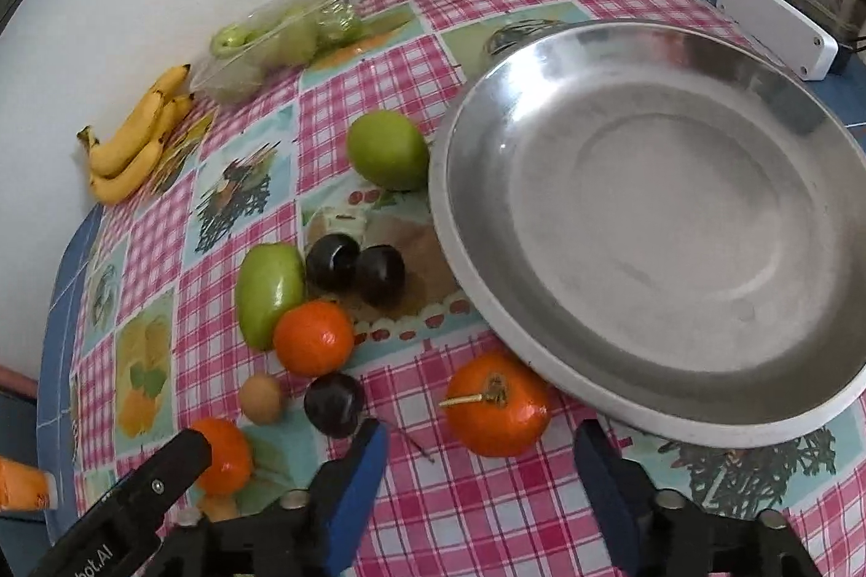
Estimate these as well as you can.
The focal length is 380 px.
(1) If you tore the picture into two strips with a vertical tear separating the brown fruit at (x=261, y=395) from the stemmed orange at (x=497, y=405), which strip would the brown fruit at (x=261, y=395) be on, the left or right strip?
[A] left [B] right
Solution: [A] left
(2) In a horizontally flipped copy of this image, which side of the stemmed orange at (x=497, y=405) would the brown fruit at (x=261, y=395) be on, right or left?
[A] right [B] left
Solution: [A] right
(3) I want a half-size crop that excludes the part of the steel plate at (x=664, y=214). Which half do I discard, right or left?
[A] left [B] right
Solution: [B] right
